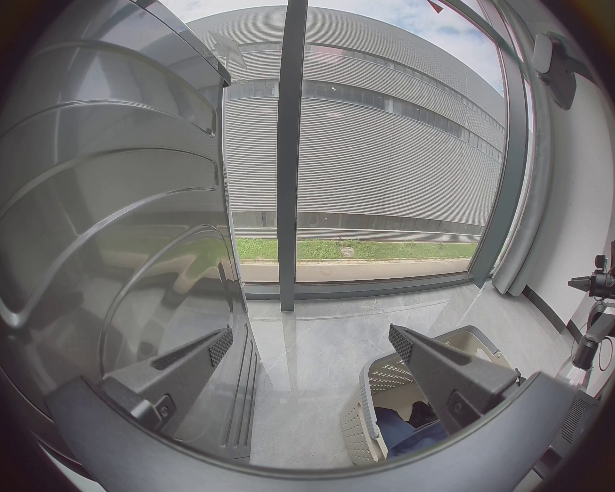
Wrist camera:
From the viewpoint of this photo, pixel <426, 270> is 99.3 centimetres away.
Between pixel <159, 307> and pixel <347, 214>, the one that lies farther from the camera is pixel <347, 214>.
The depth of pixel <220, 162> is 24.9 centimetres.
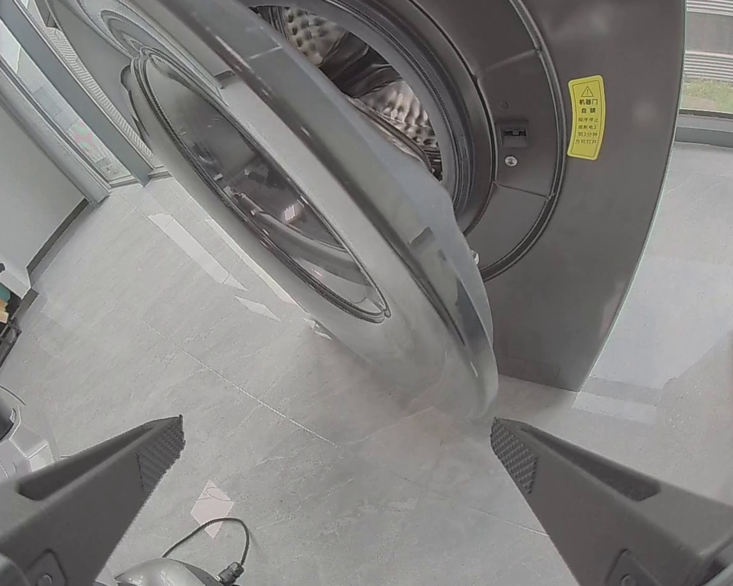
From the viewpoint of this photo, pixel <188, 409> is 77.6 centimetres away.
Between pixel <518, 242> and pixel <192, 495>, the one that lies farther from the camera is pixel <192, 495>.
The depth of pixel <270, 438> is 65.6 centimetres.
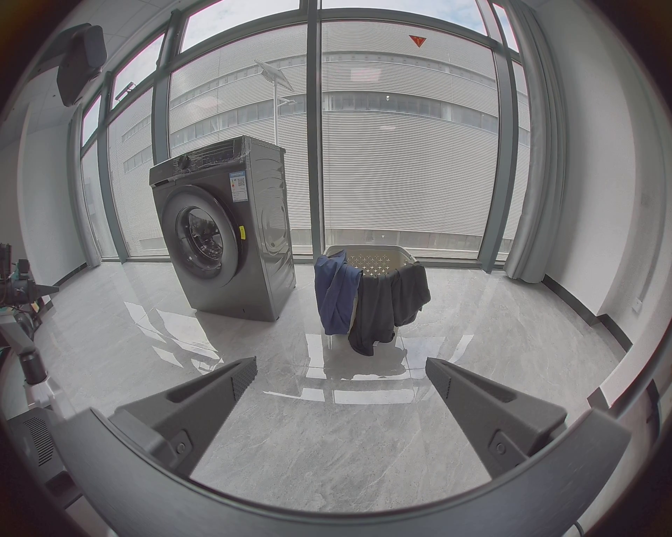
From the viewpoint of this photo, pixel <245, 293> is 80.0 centimetres away.
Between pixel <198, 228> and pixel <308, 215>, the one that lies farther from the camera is pixel <308, 215>.
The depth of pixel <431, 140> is 107.5 centimetres.
